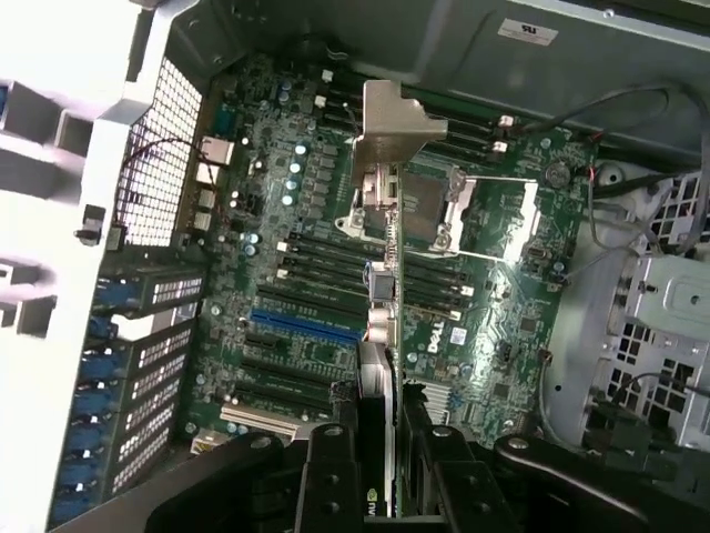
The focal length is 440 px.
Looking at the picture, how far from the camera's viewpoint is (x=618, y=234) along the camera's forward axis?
0.369 metres

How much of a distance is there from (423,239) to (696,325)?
190 mm

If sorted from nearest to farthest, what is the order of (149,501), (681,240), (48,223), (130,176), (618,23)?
(149,501), (618,23), (130,176), (681,240), (48,223)

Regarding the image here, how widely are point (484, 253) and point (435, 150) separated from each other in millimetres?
92

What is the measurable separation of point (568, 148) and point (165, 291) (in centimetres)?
32.4

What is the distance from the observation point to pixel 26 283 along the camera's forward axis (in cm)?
36.6

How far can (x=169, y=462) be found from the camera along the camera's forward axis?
33.2 centimetres

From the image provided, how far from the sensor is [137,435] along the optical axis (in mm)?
285

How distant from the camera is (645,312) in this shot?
0.278 metres

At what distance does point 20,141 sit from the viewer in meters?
0.360

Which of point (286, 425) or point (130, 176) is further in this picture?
point (286, 425)

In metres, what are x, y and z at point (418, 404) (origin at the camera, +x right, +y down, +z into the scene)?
(0.020, 0.041, 0.136)

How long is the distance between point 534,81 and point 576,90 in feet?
0.093

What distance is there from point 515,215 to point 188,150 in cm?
25.6

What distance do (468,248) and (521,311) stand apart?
6.8 cm

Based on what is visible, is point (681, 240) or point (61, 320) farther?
point (681, 240)

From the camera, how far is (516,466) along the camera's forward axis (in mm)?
96

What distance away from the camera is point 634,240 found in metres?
0.365

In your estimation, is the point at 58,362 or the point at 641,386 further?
the point at 641,386

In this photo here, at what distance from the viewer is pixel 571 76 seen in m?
0.275

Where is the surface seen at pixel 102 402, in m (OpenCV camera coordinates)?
(-0.141, 0.073, 0.242)

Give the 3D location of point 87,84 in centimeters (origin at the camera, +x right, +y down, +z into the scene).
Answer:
(-22.8, -16.0, 36.9)

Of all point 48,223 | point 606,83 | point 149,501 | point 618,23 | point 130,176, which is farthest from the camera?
point 48,223
